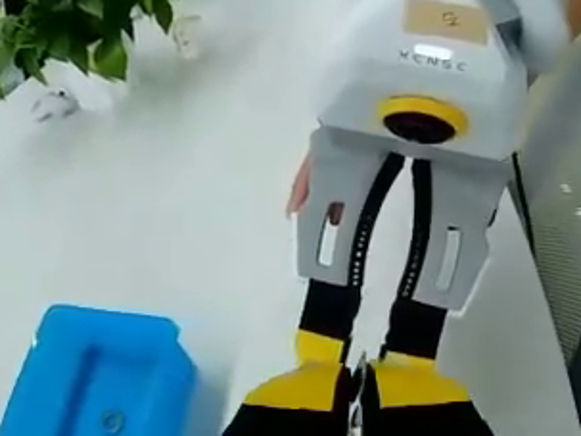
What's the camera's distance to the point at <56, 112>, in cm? I'd say 70 cm.
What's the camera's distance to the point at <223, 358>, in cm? I'd say 28 cm.
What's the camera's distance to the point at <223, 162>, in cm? I'd say 47 cm.
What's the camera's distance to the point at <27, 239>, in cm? I'd say 43 cm.
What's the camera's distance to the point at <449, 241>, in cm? I'd say 15 cm.
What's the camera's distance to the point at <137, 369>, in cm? I'd say 28 cm.
